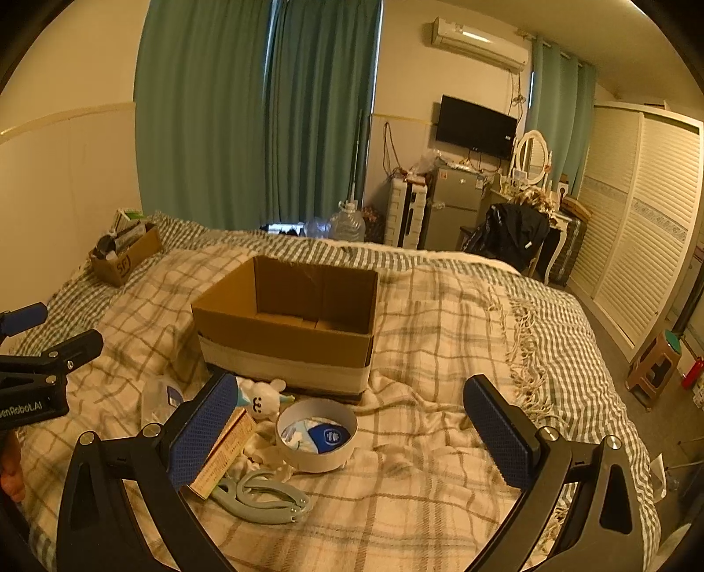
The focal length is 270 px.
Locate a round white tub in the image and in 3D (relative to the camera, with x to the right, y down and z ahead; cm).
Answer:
(317, 434), at (-3.7, 14.8, 26.1)

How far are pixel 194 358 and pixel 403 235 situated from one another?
194.4cm

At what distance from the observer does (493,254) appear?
141.4 centimetres

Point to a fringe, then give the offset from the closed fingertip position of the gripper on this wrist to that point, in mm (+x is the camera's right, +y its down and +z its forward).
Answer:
[528, 348], offset (334, 64, 302)

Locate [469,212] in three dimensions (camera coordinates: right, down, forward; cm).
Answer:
(95.0, -66.7, 198.4)

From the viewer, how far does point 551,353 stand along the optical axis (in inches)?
16.80

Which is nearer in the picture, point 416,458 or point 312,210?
point 416,458

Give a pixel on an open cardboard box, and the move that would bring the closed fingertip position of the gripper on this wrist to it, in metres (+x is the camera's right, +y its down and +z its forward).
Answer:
(286,326), offset (-0.070, -0.004, 0.150)

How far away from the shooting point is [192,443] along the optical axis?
0.064 meters

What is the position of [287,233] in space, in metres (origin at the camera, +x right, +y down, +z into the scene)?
(-0.565, -0.539, 2.289)

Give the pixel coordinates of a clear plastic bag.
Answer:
[161,396]

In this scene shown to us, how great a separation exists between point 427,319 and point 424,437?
216mm

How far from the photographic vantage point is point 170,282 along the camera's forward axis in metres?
0.455

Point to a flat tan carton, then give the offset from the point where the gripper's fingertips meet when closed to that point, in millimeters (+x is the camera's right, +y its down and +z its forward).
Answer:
(225, 453), offset (-122, 115, 77)

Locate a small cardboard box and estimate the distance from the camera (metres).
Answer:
[126,255], 0.541 metres

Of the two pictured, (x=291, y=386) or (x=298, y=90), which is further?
(x=298, y=90)

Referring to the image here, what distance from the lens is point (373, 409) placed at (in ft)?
1.057

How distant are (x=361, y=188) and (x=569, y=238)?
6.672 ft

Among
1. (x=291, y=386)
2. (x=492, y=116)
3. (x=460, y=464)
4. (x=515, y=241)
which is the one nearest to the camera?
(x=460, y=464)

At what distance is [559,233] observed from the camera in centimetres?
187.7

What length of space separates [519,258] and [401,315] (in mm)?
1182

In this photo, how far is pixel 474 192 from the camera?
1.902 meters

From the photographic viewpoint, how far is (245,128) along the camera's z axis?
1672 millimetres
